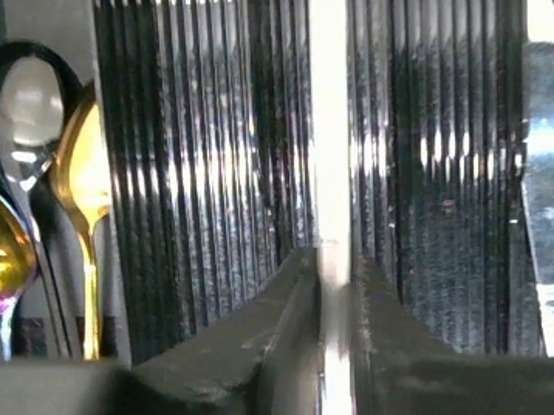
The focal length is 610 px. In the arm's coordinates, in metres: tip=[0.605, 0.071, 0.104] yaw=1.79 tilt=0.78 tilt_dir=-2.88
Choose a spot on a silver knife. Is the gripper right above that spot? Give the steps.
Silver knife: at (551, 180)
Spot straight below the gripper: (332, 265)
Offset right in the image ≈ 0.072 m
Offset up in the image ≈ 0.017 m
Image right, in the arm's axes = (cos(yaw), sin(yaw)) = (cos(1.79), sin(1.79)) = (-0.217, 0.976)
Image up, in the arm's axes = (-sin(yaw), cos(yaw)) = (-0.976, -0.217)
Move = offset right × image right + offset up × image up = 0.072 × (-0.217, 0.976) + 0.017 × (-0.976, -0.217) = (-0.032, 0.067) m
Target = tip + move = (0.605, 0.071) + (-0.032, 0.067) = (0.573, 0.138) m
Distance to move = √((-0.032)² + 0.067²) = 0.074 m
Lined up (within 0.02 m)? 0.074 ≥ 0.02, so no
